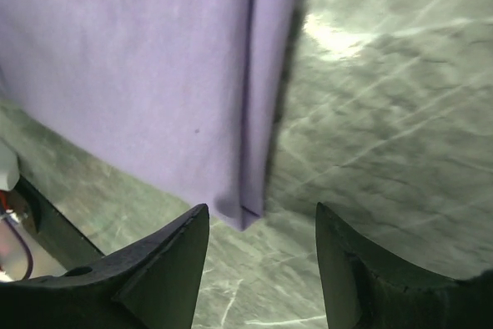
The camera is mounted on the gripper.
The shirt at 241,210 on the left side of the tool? Yes
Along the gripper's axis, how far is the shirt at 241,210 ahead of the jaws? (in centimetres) 0.8
